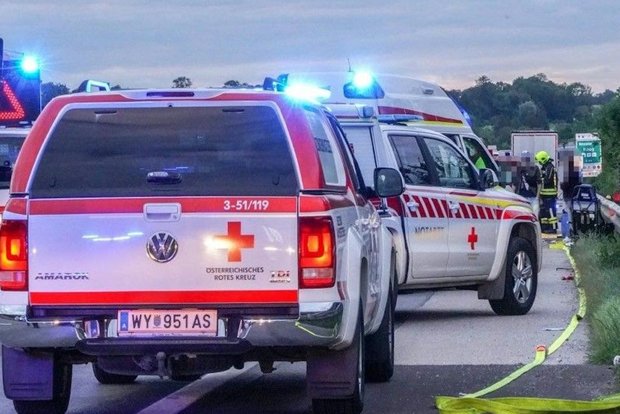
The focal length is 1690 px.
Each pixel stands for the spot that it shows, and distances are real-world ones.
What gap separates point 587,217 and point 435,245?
762 inches

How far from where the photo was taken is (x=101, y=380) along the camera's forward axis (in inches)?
453

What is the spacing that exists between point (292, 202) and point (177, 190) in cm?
63

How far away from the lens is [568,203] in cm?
3581

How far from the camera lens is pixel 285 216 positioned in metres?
9.08

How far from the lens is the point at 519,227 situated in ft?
58.9

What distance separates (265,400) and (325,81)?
502 inches

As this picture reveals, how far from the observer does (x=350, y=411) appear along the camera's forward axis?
380 inches

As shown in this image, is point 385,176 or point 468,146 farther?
point 468,146

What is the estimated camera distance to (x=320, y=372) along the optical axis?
941 cm

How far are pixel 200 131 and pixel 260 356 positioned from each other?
129 centimetres

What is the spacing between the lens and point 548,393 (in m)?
10.6

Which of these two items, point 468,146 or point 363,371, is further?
point 468,146

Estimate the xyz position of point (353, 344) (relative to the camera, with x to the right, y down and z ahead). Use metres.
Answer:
(0.24, 0.77, 9.48)

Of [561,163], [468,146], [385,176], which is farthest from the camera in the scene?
[561,163]

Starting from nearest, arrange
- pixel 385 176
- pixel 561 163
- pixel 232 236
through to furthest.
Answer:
pixel 232 236, pixel 385 176, pixel 561 163

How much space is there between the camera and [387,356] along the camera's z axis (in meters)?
11.4

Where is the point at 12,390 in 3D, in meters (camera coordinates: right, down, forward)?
(-1.68, 1.03, 9.52)

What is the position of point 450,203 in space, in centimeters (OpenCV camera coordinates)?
(140, -4, 1685)

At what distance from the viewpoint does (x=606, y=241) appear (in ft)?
83.2

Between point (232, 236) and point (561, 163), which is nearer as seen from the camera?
point (232, 236)

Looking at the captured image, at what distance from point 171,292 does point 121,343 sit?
38cm

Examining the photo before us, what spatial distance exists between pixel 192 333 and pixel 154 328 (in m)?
0.21
